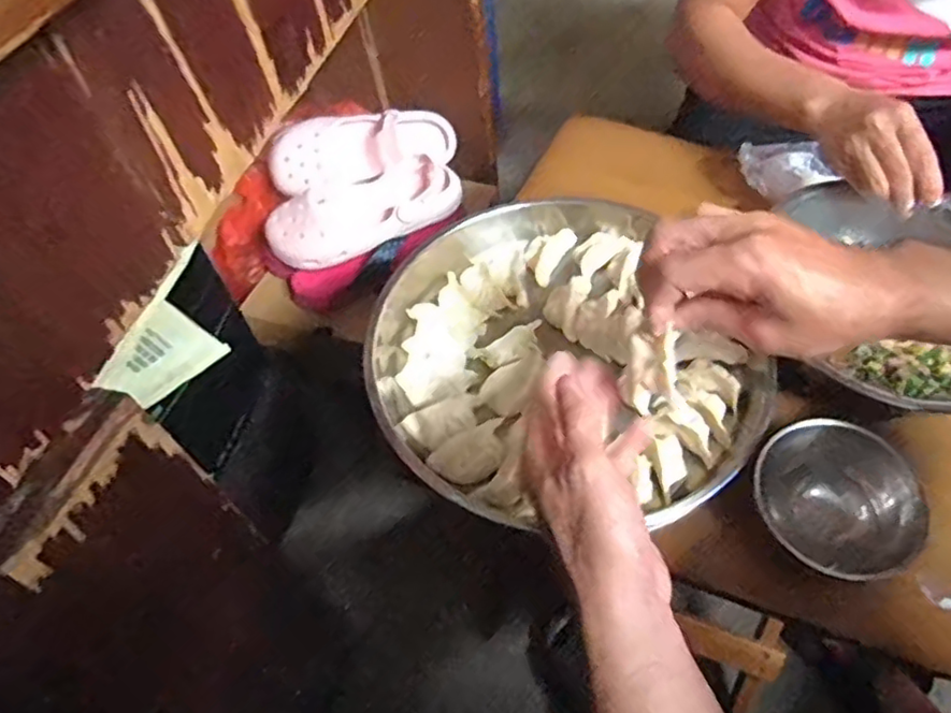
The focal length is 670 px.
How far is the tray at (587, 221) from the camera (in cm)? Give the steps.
Edge pixels: (362, 365), (777, 365)
True span ≈ 34.4 cm
Span in the image = 777 − 362 = 415 px
Depth = focal length × true span ÷ span in the image = 670 × 34.4 ÷ 415 = 55.5 cm
